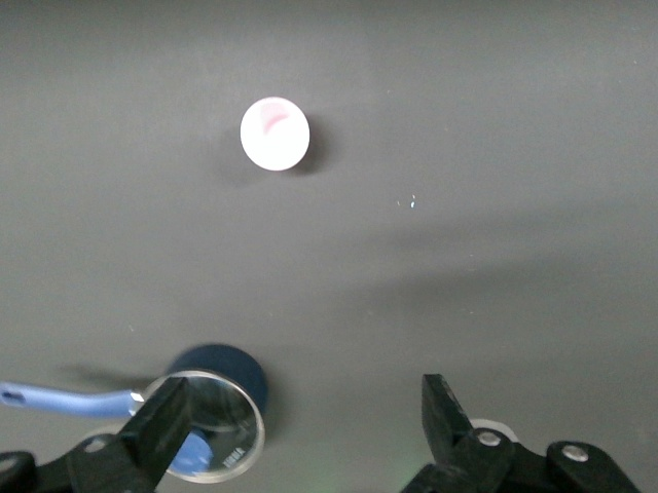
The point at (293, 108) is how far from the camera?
43.2 centimeters.
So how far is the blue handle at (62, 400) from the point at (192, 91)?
43.1 centimeters.
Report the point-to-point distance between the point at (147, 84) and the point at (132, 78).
2.0 centimeters.
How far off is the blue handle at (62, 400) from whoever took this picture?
51.0 centimeters.
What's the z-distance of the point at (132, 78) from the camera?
50.0 centimeters.
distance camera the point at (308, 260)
55.8 centimeters.
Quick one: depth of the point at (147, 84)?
50.1 centimeters.
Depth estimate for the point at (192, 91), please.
50.3 centimeters.
